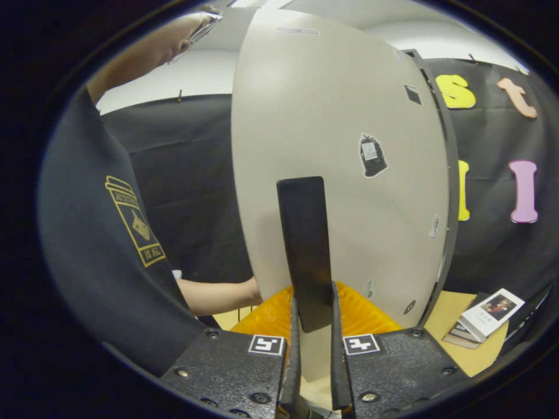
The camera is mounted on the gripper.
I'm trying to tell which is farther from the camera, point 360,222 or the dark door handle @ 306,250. point 360,222
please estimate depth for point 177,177 63.2 cm
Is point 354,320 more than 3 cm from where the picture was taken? yes
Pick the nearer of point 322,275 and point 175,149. point 322,275
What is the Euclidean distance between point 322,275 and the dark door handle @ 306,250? 2.4 cm
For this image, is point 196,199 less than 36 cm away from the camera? no
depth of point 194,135 64.0 cm
